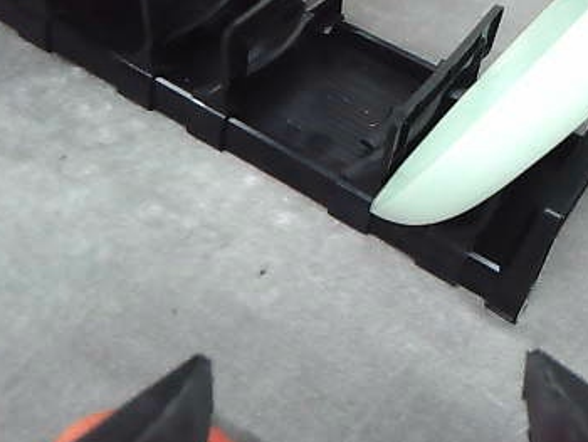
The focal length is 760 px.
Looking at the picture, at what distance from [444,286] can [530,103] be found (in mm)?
142

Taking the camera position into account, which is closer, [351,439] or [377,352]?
[351,439]

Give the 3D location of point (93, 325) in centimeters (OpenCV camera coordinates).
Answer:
(-8.6, 4.5, 34.1)

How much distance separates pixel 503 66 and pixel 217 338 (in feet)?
0.634

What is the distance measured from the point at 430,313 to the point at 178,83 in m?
0.179

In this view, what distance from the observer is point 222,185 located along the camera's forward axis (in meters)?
0.391

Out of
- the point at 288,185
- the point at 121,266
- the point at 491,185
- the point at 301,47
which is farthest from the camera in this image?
the point at 301,47

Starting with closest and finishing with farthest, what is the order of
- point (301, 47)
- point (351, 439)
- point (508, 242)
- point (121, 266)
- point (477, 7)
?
point (351, 439)
point (508, 242)
point (121, 266)
point (301, 47)
point (477, 7)

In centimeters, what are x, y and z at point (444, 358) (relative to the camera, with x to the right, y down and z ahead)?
(6.7, 6.1, 33.4)

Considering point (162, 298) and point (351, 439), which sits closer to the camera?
point (351, 439)

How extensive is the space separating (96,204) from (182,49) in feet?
0.335

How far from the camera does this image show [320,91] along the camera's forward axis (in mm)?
426

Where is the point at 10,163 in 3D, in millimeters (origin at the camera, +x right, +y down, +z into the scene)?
(-140, -29, 395)

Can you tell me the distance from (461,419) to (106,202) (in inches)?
7.73

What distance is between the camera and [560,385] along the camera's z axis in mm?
109

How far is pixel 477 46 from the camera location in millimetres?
372

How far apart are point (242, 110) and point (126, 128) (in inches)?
2.49

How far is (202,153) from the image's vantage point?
0.403 metres

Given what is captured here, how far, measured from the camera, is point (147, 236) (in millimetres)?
370

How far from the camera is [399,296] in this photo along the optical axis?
1.157 feet

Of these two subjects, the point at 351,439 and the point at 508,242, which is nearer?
the point at 351,439

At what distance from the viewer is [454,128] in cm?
35.8

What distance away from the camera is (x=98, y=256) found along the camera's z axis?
362mm
